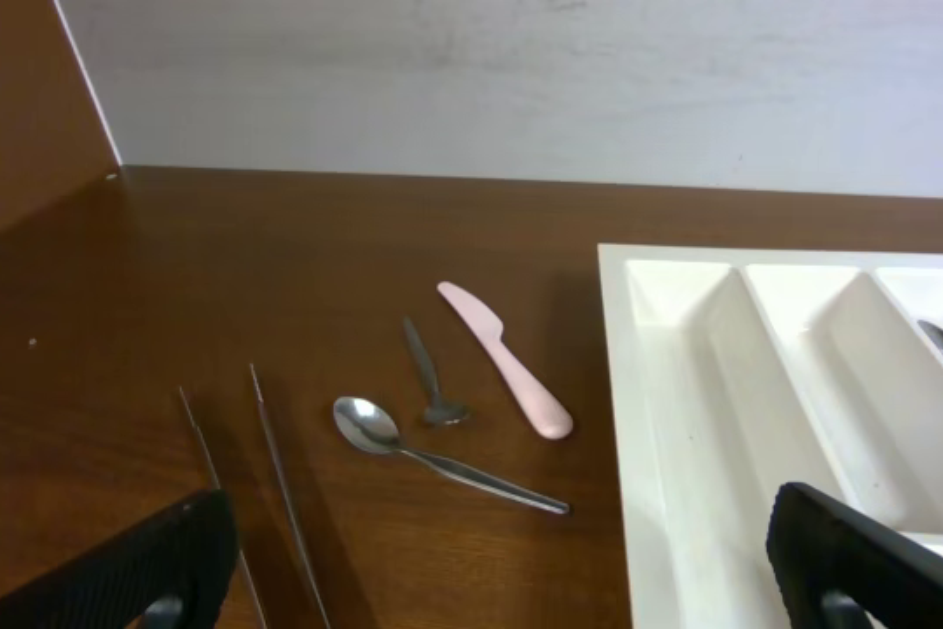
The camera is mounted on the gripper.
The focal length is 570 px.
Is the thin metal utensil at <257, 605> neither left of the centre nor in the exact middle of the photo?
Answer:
no
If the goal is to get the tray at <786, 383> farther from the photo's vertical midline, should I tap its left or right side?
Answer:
left
